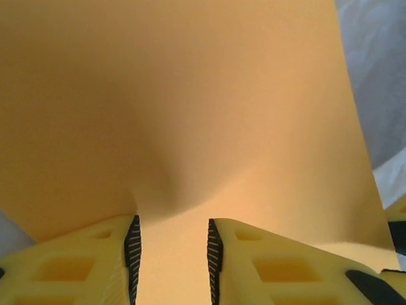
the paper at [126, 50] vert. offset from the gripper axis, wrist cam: 2.0 inches up.
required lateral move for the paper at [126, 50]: Left.
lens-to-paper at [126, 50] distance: 3.0 inches.
